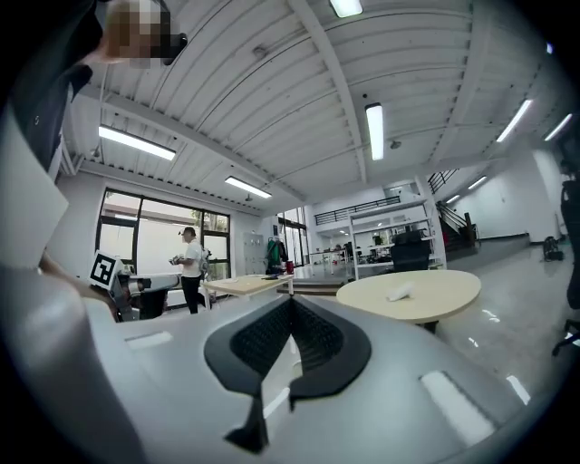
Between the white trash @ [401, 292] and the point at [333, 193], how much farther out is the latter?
Approximately 3.28 m.
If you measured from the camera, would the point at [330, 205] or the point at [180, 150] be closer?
That's the point at [180, 150].
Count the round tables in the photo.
One round table
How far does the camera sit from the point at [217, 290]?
Estimated at 1.45 m.
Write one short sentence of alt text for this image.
A fisheye view from a gripper shows a bright indoor workspace with tables, shelving and people.
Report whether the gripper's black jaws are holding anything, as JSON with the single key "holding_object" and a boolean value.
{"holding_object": false}
